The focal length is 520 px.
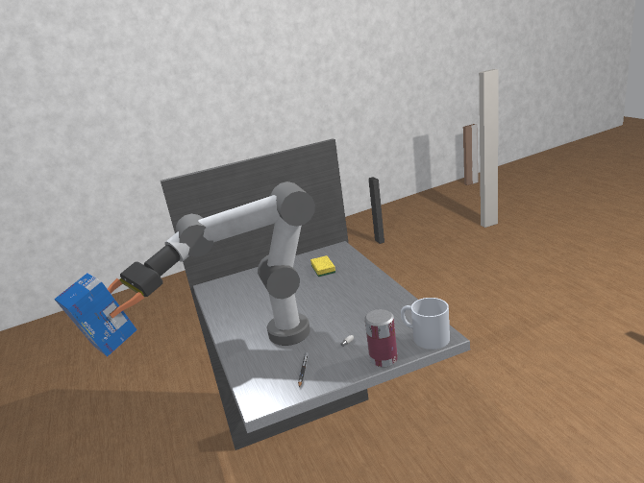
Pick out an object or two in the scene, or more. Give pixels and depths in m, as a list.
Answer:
- can [381, 338]: 1.177 m
- box [95, 314]: 1.139 m
- mug [429, 326]: 1.228 m
- sponge [323, 266]: 1.676 m

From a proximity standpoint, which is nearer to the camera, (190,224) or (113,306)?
(113,306)

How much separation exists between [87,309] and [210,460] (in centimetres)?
112.8

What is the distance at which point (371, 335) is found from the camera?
46.62 inches

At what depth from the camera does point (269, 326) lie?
1372 millimetres

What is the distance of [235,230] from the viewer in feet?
4.198

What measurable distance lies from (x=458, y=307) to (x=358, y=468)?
3.766ft

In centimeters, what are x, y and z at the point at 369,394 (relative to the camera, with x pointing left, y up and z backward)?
(-20.3, -65.7, -223.1)

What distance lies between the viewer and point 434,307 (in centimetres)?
129.7

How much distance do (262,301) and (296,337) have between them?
0.267 metres

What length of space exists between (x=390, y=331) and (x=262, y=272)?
35.1cm

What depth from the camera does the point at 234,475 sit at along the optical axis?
6.283ft

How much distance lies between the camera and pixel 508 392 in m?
2.139

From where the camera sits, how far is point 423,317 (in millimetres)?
1223

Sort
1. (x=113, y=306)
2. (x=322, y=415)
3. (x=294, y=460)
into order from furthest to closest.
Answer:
(x=322, y=415) → (x=294, y=460) → (x=113, y=306)

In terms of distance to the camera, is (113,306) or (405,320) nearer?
(113,306)

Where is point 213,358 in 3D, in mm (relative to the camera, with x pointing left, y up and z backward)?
(391, -425, -1855)

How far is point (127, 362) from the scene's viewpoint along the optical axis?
2685 mm
